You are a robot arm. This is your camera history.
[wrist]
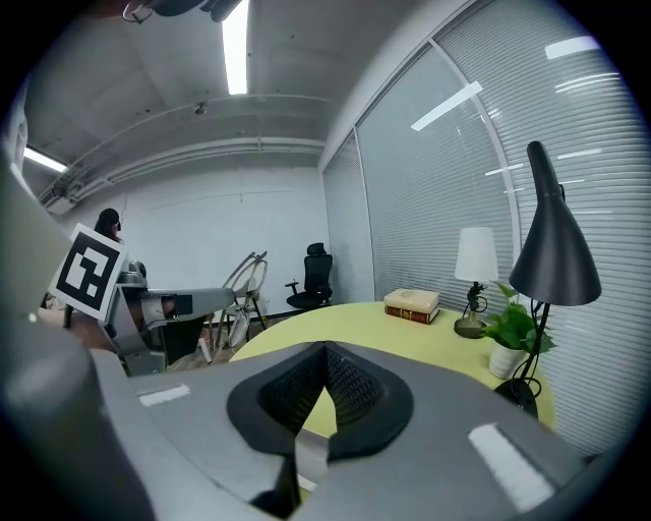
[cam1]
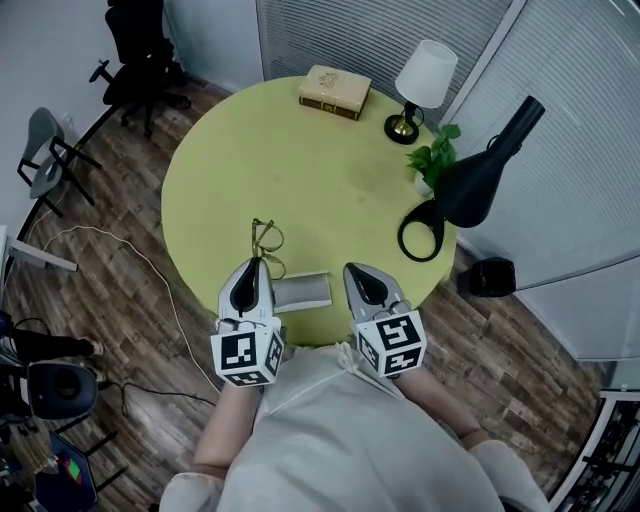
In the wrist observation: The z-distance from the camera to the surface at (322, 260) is 2.21 meters.
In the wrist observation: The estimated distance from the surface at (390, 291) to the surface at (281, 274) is 1.71 meters.
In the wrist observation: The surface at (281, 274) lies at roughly 2.38 meters from the camera.
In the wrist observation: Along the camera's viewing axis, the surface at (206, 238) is 2.09 meters out.
